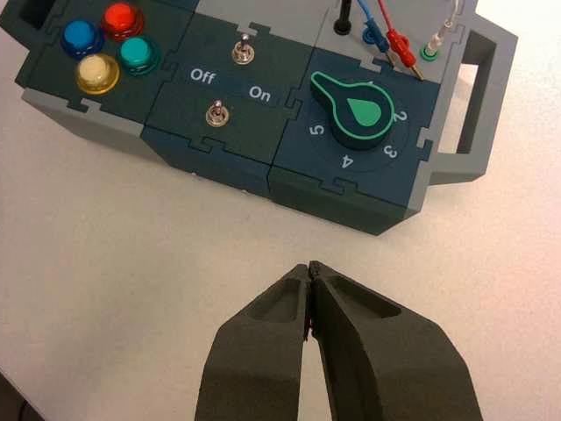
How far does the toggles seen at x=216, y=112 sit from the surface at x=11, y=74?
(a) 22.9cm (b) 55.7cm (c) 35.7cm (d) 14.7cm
a
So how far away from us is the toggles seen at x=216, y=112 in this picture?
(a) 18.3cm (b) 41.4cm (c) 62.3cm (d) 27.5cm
d
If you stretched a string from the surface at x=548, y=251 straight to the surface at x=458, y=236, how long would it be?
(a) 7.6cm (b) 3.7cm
a
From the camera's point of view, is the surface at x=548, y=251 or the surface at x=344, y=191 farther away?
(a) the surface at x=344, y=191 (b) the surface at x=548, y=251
b
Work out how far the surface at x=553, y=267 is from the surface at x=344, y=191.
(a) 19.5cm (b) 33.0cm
a
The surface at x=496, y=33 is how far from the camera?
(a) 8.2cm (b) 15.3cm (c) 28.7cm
c
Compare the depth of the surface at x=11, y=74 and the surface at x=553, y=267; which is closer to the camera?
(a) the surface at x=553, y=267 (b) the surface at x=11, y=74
a
